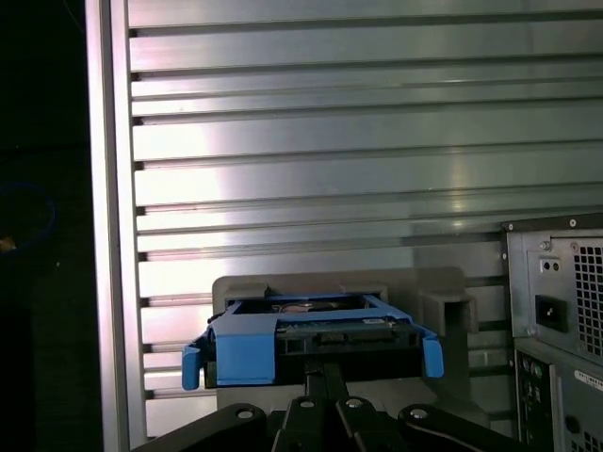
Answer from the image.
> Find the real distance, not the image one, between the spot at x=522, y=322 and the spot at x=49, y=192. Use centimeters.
127.0
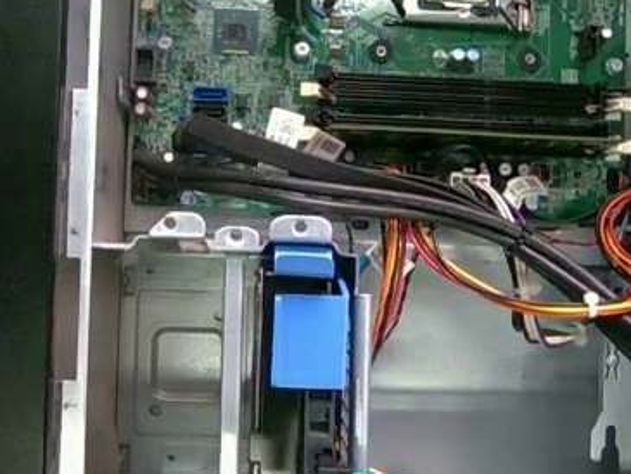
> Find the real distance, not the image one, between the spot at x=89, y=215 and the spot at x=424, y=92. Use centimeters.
20.2
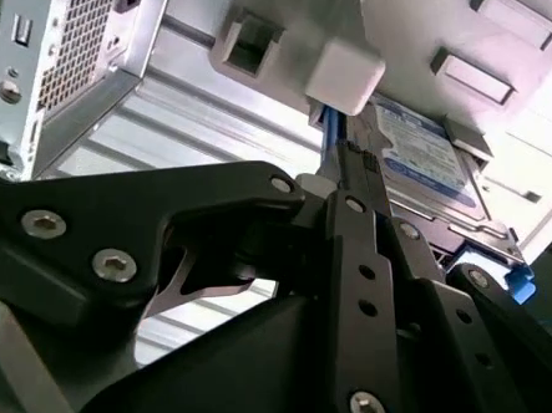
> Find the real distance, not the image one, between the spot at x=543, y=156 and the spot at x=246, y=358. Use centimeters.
37.0
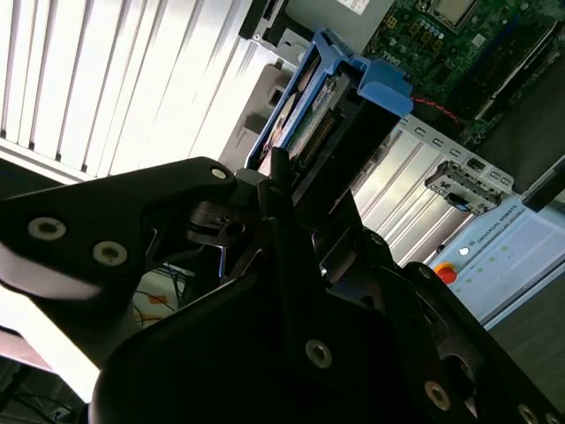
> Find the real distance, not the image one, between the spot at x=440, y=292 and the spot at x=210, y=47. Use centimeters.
43.8
